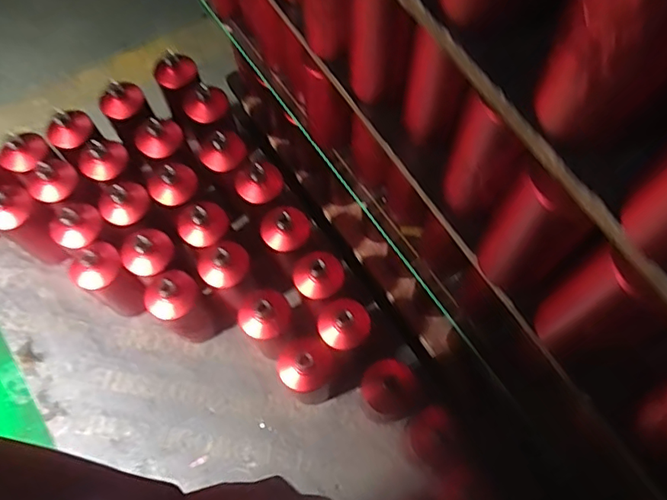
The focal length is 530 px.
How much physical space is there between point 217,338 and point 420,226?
1.484 ft

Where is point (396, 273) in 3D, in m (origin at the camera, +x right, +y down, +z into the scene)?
(0.126, 0.046, 1.042)

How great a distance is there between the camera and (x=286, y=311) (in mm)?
843

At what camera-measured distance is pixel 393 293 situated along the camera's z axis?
1.023m

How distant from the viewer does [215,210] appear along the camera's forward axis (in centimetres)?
90.6

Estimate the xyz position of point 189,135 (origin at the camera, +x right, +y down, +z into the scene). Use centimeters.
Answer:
(-30.2, -24.2, 113.6)

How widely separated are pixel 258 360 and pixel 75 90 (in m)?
0.822

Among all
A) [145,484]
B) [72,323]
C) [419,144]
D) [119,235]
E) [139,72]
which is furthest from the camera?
[139,72]

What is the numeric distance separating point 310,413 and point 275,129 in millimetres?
586

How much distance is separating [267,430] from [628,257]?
0.760 m

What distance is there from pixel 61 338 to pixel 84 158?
1.121 feet

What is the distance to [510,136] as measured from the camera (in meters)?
0.448

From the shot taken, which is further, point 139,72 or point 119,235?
point 139,72

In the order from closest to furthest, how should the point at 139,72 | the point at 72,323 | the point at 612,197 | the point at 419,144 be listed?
the point at 612,197
the point at 419,144
the point at 72,323
the point at 139,72

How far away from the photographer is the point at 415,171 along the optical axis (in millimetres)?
650

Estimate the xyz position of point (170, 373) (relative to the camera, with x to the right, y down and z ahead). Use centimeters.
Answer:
(-29.9, 22.8, 99.4)

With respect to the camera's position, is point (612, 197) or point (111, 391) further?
point (111, 391)

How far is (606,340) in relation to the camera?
0.479 meters

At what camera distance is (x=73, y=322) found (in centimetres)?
102.6

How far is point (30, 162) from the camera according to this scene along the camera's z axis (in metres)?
0.963

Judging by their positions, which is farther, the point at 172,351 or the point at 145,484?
the point at 172,351

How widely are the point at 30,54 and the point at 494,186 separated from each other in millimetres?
1585

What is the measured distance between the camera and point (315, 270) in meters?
0.857
